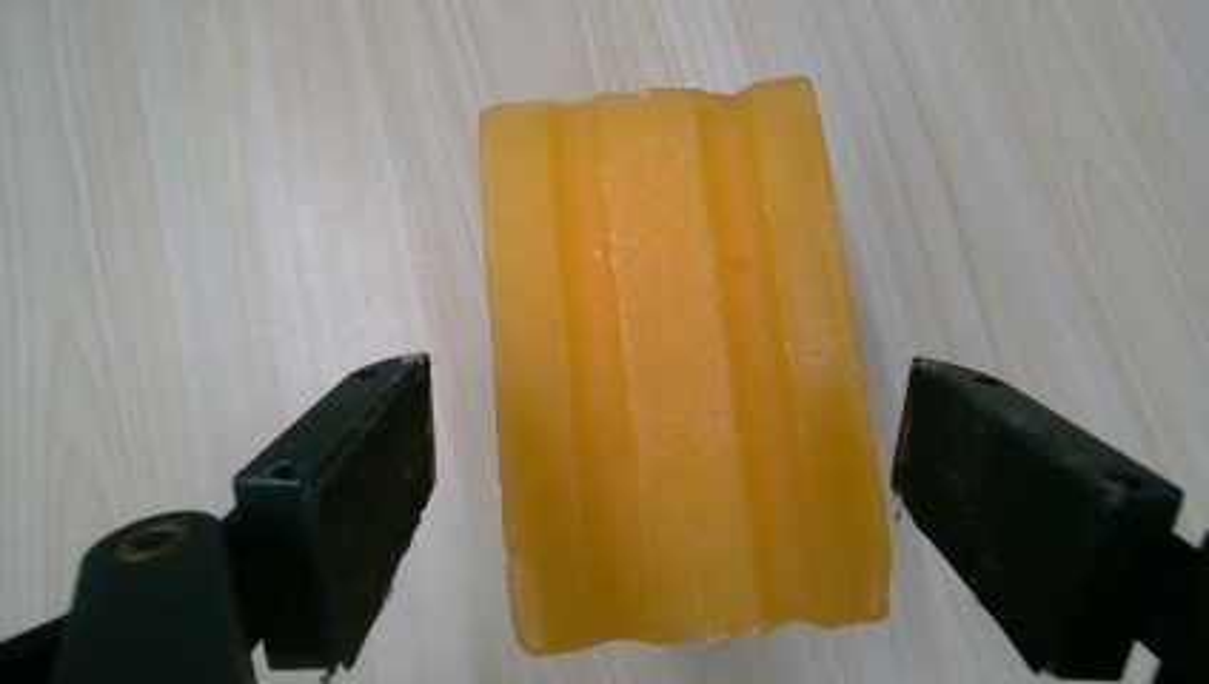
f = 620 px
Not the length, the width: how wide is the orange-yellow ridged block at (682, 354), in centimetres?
6.8 centimetres
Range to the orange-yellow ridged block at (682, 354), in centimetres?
11.5 centimetres
